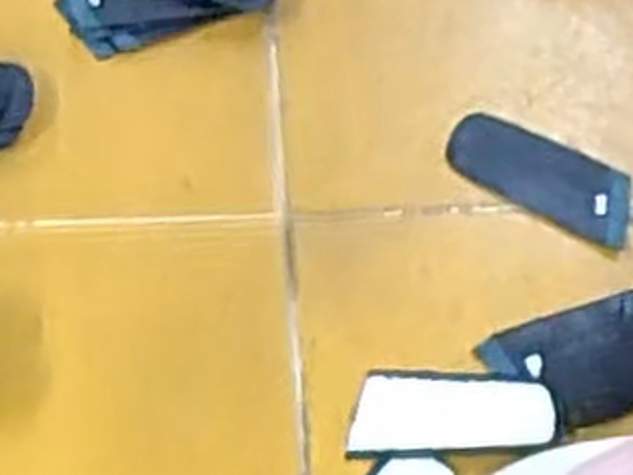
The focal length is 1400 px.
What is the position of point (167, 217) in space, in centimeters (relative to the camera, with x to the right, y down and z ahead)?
(-5.7, -0.8, 53.1)

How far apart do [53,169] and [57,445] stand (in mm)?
108

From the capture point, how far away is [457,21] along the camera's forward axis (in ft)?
1.880

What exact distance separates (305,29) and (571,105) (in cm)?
10.9

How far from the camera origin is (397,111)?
0.554 meters

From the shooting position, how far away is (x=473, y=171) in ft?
1.794

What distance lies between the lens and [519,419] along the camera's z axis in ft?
1.655

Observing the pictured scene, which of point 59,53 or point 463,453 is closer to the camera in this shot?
point 463,453

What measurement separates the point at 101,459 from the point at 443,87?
198 millimetres

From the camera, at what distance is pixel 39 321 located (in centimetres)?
51.3

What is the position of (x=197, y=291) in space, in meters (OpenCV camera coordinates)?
(-0.045, 0.020, 0.524)

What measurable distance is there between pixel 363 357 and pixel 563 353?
72 mm

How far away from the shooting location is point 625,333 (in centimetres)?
52.0

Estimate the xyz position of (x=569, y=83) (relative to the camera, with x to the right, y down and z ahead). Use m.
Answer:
(0.100, -0.061, 0.565)

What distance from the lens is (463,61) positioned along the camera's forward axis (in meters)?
0.564

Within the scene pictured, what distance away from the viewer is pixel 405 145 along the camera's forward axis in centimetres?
54.9

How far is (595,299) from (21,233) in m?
0.216

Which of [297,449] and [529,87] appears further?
[529,87]

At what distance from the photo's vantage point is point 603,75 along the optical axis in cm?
56.8

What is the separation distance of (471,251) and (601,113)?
80 millimetres
